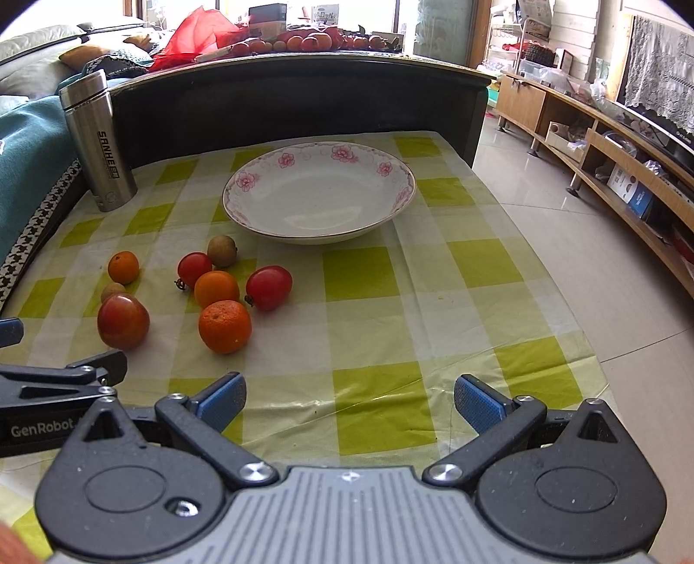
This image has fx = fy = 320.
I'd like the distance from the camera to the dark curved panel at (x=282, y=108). That's 15.2in.
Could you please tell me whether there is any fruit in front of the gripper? Yes, there is.
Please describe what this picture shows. A robot gripper with two dark jaws faces a group of small round fruits, a white floral dish and a metal flask, with a wooden cabinet in the background.
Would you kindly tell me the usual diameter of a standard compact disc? A standard compact disc is 12 centimetres in diameter.
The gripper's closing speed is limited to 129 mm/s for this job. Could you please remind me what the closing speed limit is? The closing speed limit is 129 mm/s.
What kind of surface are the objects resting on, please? A green and white checked tablecloth.
